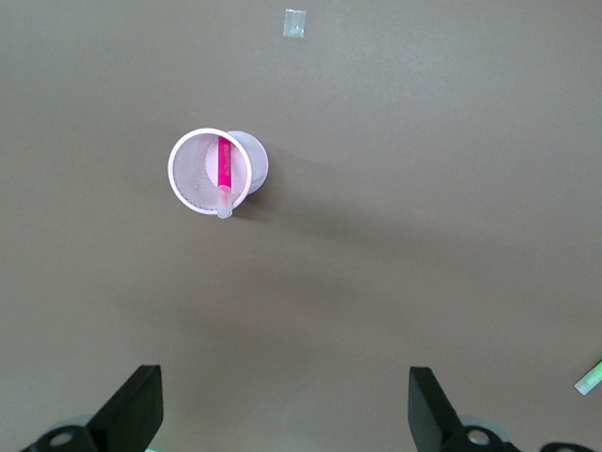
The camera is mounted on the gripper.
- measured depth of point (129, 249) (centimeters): 57.9
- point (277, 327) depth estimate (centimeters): 57.7
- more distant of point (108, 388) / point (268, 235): point (108, 388)
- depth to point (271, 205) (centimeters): 53.6
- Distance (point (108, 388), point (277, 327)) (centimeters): 28.6
